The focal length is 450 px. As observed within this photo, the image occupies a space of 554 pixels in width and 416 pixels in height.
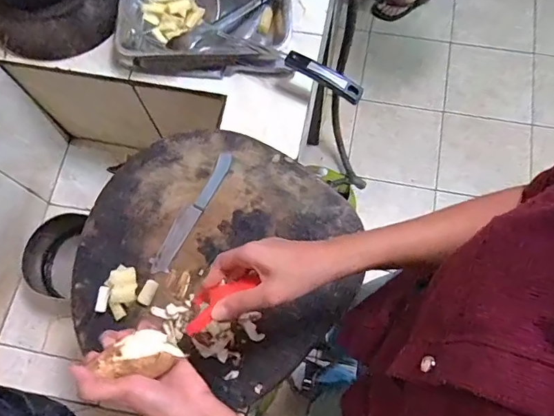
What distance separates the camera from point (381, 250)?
1.317 feet

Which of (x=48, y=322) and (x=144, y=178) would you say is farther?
(x=48, y=322)

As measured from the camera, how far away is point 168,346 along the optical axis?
41.6 centimetres

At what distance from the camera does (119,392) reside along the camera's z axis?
384mm

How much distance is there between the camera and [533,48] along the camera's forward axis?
1.624 metres

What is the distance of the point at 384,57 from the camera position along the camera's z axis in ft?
5.296

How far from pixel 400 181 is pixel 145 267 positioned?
1.070 metres

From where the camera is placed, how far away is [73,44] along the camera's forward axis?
0.723 m

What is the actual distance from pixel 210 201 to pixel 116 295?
16.8 centimetres

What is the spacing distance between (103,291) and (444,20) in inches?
62.73

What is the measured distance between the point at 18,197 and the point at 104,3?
0.404m

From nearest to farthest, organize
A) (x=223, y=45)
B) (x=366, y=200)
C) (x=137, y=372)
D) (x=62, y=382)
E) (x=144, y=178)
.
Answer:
(x=137, y=372), (x=144, y=178), (x=223, y=45), (x=62, y=382), (x=366, y=200)

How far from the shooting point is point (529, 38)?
5.383 feet

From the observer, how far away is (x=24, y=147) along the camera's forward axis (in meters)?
0.845

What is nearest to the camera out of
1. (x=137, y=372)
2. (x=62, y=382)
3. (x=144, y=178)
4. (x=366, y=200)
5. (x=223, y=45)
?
(x=137, y=372)

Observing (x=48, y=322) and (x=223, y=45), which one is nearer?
(x=223, y=45)

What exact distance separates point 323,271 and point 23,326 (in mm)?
750

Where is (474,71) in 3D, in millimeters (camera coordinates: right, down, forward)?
(699, -485, 1598)

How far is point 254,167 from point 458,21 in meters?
1.407

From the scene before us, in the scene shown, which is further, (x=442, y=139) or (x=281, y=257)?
(x=442, y=139)

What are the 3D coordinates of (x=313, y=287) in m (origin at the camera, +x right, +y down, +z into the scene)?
(0.032, 0.070, 0.395)

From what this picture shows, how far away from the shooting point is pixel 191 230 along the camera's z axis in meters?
0.584

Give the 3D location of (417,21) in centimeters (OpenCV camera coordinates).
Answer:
(51.5, -68.7, 165.2)
